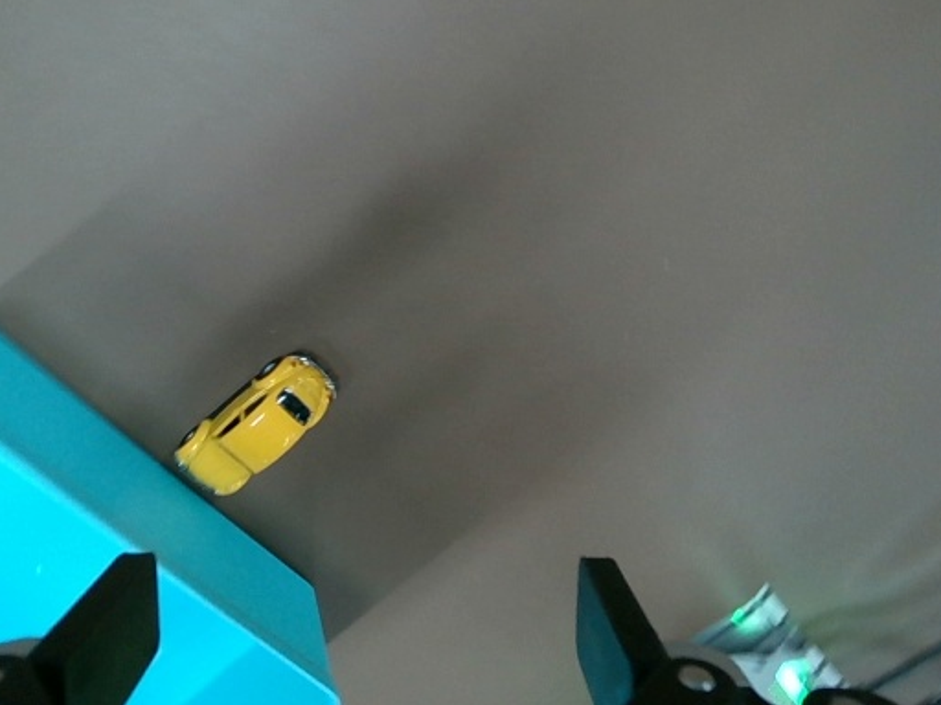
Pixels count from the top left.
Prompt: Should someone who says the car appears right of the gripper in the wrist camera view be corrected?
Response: yes

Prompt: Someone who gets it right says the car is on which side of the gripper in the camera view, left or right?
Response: left

